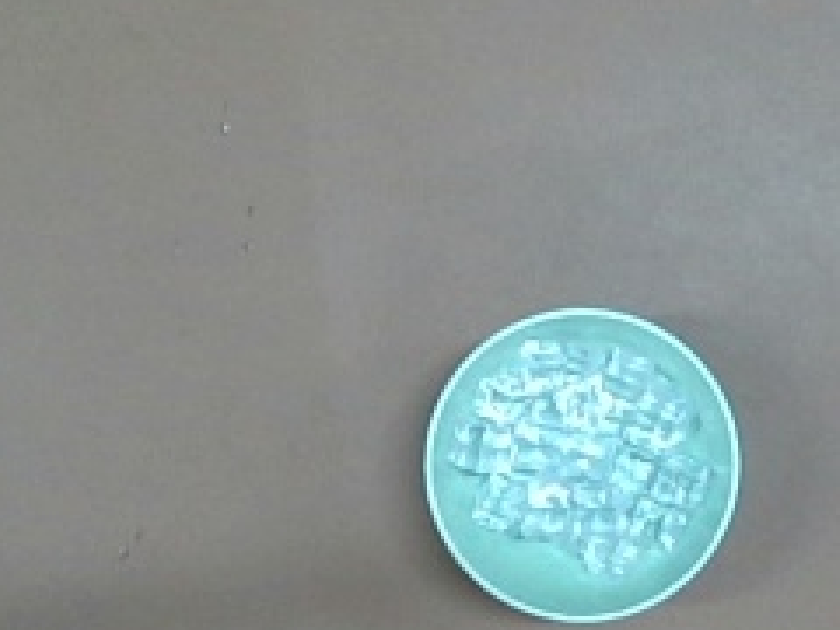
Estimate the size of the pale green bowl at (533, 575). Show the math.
True size ≈ 13.5 cm
Opposite edges: (425, 465), (740, 465)
Size in pixels = 740 − 425 = 315 px
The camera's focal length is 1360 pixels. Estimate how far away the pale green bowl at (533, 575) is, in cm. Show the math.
Depth = focal length × true size ÷ size in pixels = 1360 × 13.5 ÷ 315 = 58.3 cm
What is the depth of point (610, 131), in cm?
60.8
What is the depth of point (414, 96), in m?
0.61
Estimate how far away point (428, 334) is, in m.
0.62
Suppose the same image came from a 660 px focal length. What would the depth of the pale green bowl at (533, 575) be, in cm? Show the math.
Depth = focal length × true size ÷ size in pixels = 660 × 13.5 ÷ 315 = 28.3 cm
